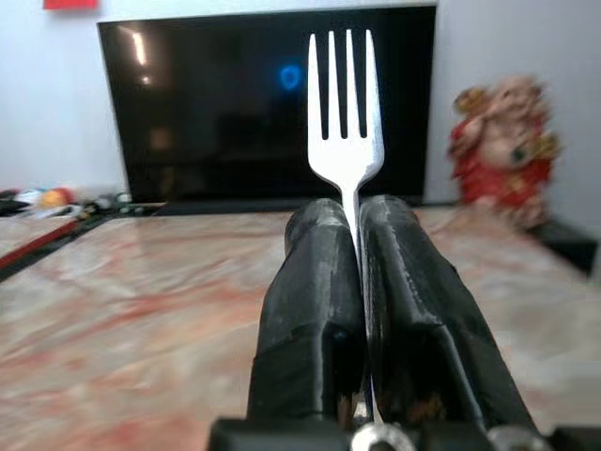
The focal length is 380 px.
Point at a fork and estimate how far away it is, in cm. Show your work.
Position in the image: (345, 162)
Edges: (308, 153), (383, 151)
Apparent size = √((383 - 308)² + (153 - 151)²) = 75 px
Real size ≈ 2.2 cm
Depth = focal length · real size / apparent size = 380 · 2.2 / 75 = 11.1 cm
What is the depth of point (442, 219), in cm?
81.3
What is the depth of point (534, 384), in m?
0.334
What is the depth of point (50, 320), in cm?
47.3
